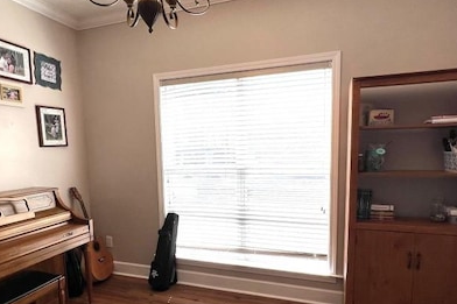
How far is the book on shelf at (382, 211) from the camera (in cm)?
208.0
